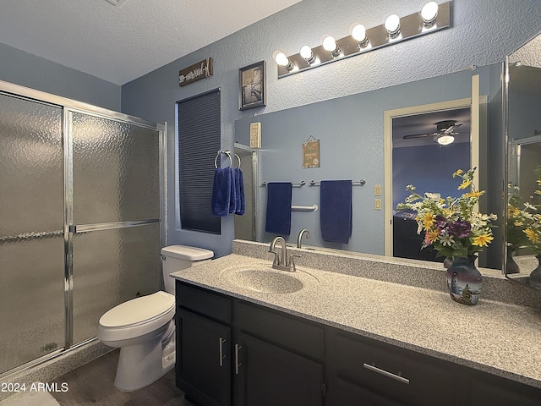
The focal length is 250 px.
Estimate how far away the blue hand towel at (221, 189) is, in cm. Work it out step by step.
Endpoints: (223, 168), (219, 217)
Actual span ~ 36.0 cm
Apparent span = sqrt((223 - 219)**2 + (217 - 168)**2) = 49 px
Distance = focal length * actual span / apparent span = 250 * 36.0 / 49 = 183.7 cm
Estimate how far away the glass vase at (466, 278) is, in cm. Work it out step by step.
Endpoints: (464, 257), (464, 304)
Actual span ~ 18.7 cm
Apparent span = 304 - 257 = 47 px
Distance = focal length * actual span / apparent span = 250 * 18.7 / 47 = 99.5 cm
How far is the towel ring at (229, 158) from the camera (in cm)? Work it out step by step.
Endpoints: (218, 150), (218, 167)
Actual span ~ 13.8 cm
Apparent span = 167 - 150 = 17 px
Distance = focal length * actual span / apparent span = 250 * 13.8 / 17 = 202.9 cm
